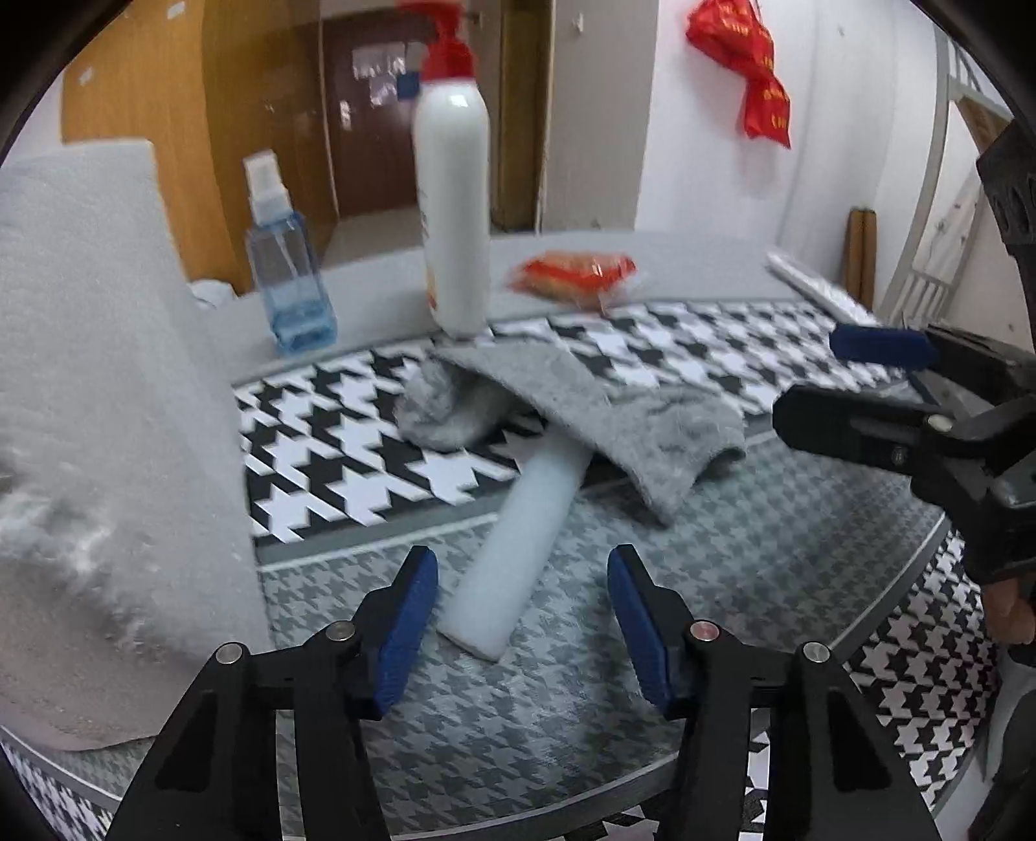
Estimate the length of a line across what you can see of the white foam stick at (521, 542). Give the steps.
True span: about 2.2 cm
Opposite edges: (492, 528), (549, 556)
Span in the image = sqrt((549 - 492)^2 + (556 - 528)^2) = 64 px
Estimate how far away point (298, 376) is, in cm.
20.5
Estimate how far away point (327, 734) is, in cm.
4.7
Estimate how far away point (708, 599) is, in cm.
12.6
